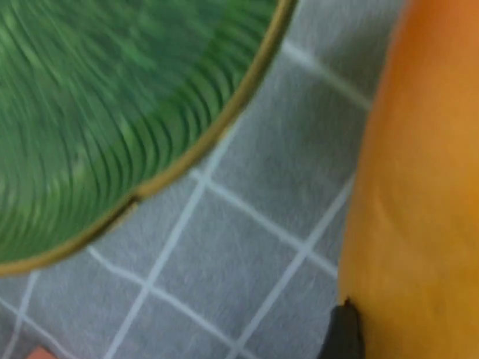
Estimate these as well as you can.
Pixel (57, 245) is 1.4 inches above the table.
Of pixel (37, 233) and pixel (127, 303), pixel (127, 303) is lower.
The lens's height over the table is 5.7 inches.
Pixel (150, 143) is 0.7 inches above the table.
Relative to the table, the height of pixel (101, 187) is 0.8 inches.
